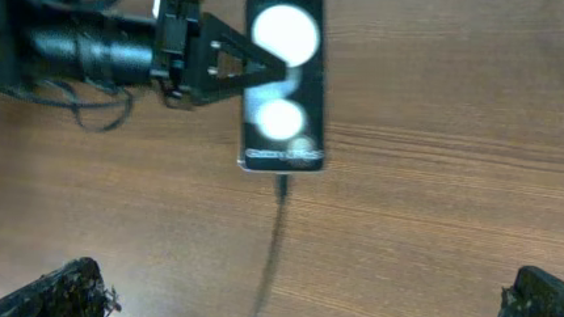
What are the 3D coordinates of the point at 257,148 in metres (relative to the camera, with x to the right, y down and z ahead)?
(-0.019, -0.009, 0.356)

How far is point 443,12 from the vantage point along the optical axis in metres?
0.538

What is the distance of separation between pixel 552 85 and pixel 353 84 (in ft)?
0.751

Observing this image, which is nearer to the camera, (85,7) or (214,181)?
(85,7)

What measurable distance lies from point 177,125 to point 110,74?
31.2 centimetres

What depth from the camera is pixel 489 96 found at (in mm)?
466

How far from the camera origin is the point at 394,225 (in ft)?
1.470

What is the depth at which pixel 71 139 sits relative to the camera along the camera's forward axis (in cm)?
71.0

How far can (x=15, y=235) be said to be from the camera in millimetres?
662

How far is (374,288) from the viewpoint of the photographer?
43.0cm

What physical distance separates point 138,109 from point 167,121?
7.0 cm

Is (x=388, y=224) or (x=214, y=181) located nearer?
(x=388, y=224)

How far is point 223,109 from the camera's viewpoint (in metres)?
0.611

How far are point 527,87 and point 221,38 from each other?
344 millimetres

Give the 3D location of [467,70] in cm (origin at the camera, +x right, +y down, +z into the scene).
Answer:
(22.3, -10.6, 49.0)

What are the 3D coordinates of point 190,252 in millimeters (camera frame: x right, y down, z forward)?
(-109, 112, 530)

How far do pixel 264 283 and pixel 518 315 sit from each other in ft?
1.326

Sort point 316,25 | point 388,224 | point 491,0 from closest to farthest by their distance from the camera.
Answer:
point 316,25
point 388,224
point 491,0

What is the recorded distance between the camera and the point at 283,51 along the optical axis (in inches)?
14.44

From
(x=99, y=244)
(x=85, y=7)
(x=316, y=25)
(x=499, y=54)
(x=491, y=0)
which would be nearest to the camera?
(x=85, y=7)

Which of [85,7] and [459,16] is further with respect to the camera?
[459,16]

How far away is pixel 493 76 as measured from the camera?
474 millimetres

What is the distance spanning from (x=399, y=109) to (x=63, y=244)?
49.0cm
